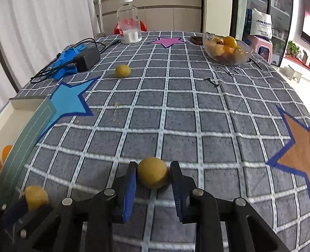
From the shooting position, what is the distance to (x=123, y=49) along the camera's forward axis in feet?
1.199

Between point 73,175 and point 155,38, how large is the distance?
467 mm

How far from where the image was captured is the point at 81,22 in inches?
38.71

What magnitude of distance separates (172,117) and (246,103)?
0.124 meters

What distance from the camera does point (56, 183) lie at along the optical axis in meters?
0.122

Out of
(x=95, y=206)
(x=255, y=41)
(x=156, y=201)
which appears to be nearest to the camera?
(x=95, y=206)

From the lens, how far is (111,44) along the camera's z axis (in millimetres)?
418

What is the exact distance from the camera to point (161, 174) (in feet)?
0.347

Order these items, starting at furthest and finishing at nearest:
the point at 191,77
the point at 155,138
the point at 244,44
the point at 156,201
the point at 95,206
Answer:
the point at 244,44 > the point at 191,77 > the point at 155,138 > the point at 156,201 > the point at 95,206

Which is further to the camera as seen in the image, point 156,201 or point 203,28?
point 203,28

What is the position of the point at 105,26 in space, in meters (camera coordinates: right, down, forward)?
(-0.542, -1.085, 1.200)

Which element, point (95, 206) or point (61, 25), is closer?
point (95, 206)

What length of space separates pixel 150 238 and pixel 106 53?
424 millimetres

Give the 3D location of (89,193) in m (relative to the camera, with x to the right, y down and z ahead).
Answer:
(-0.064, 0.066, 0.117)

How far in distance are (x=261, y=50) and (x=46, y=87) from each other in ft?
6.602

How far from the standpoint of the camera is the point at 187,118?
0.172 m

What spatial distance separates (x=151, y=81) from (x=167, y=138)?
119mm

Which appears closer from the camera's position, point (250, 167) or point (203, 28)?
point (250, 167)

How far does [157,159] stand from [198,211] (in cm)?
5.6

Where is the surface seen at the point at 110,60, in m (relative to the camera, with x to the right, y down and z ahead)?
(-0.108, -0.161, 0.310)

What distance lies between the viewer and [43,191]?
10.3cm

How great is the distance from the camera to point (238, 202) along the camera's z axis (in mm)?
63

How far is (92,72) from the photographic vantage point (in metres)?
0.277
